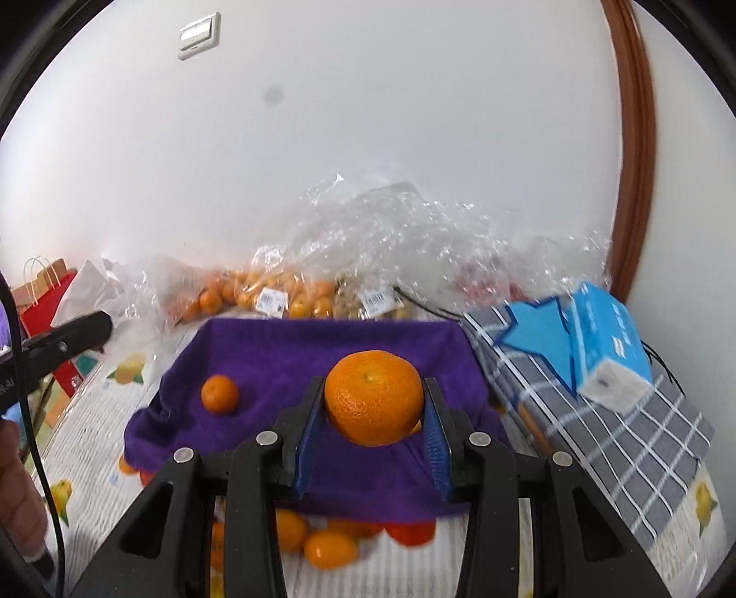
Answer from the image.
(1) How wide must the gripper open to fit around the large orange?
[a] 3.8 centimeters
[b] 1.9 centimeters
[c] 7.6 centimeters
Solution: [a] 3.8 centimeters
(2) How far back from the lens is the blue tissue pack?
[a] 7.7 centimeters
[b] 12.6 centimeters
[c] 20.4 centimeters
Solution: [c] 20.4 centimeters
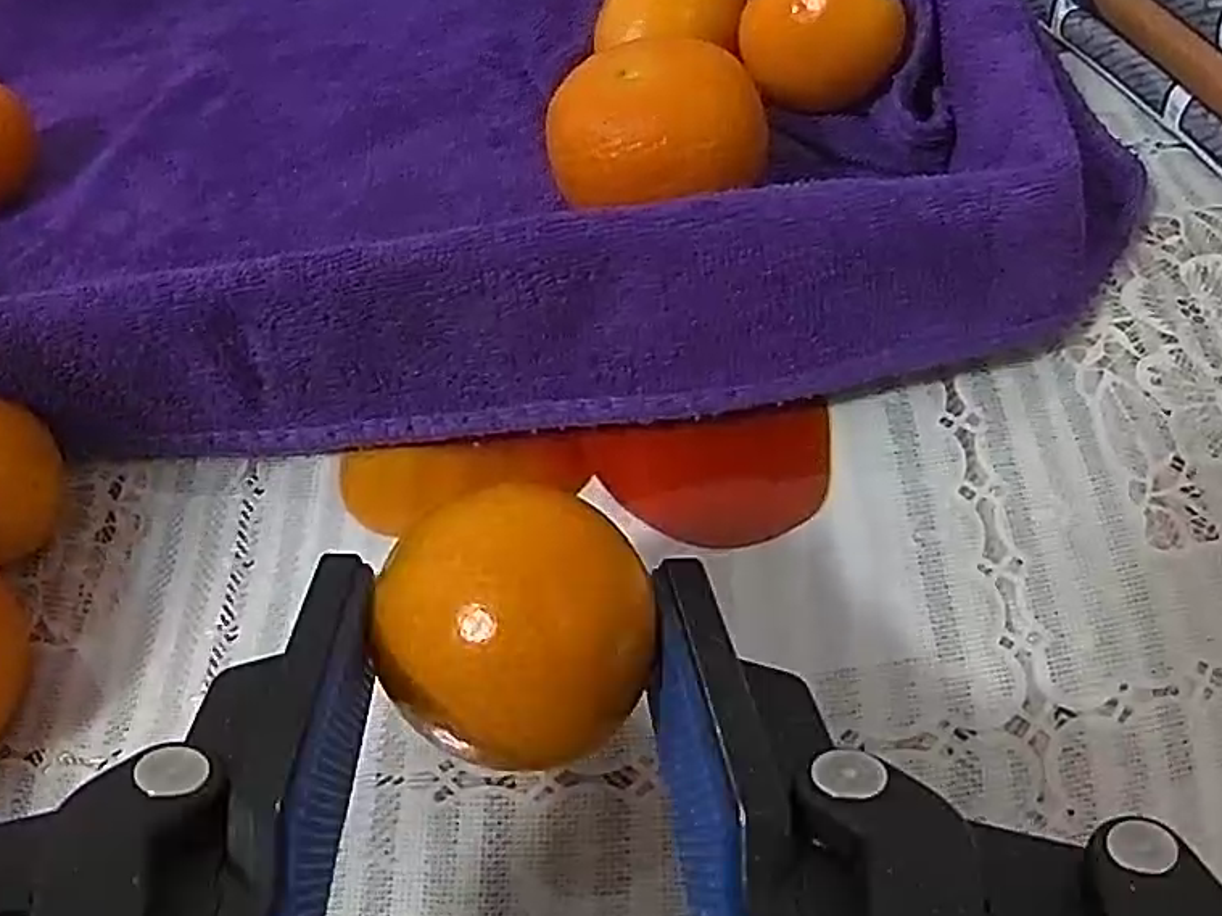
(3) How wide must the gripper open to fit around the orange?
[a] 3.2 centimeters
[b] 1.8 centimeters
Solution: [a] 3.2 centimeters
(4) How far back from the lens is the purple towel?
[a] 23.5 centimeters
[b] 41.0 centimeters
Solution: [a] 23.5 centimeters
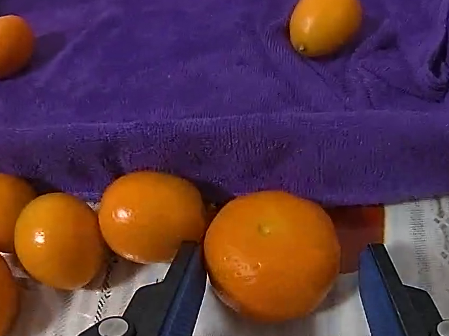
(5) How wide must the gripper open to fit around the biggest orange?
[a] 1.7 centimeters
[b] 0.8 centimeters
[c] 0.4 centimeters
[d] 3.7 centimeters
Solution: [d] 3.7 centimeters
(6) How far back from the lens is the biggest orange?
[a] 16.6 centimeters
[b] 10.3 centimeters
[c] 26.7 centimeters
[d] 6.4 centimeters
Solution: [b] 10.3 centimeters
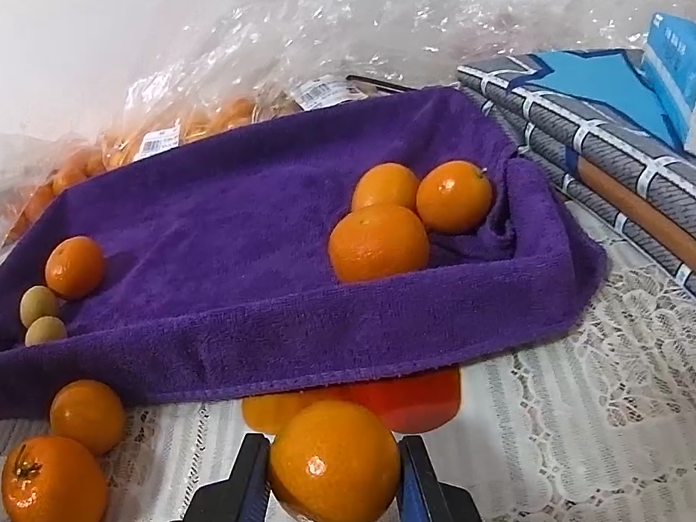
(7) How far back from the lens is the orange?
[a] 9.7 centimeters
[b] 15.9 centimeters
Solution: [a] 9.7 centimeters
